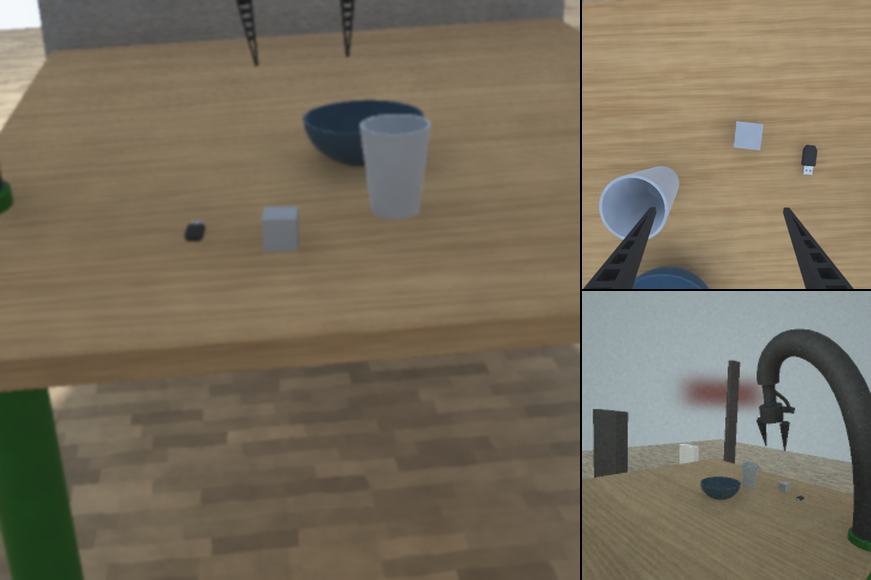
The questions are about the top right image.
In this image, the depth of the plug seen at x=809, y=159 is roughly 283 mm.
As the crow flies, the cup seen at x=637, y=199 to the block seen at x=748, y=135 is 160 mm.
Measured point to point, pixel x=679, y=28 and the plug seen at x=809, y=159 are 240 mm apart.
Measured point to point, pixel x=639, y=148 and pixel x=648, y=204 are 77 mm apart.
Measured from the camera, the cup seen at x=637, y=199 is 270 mm away.
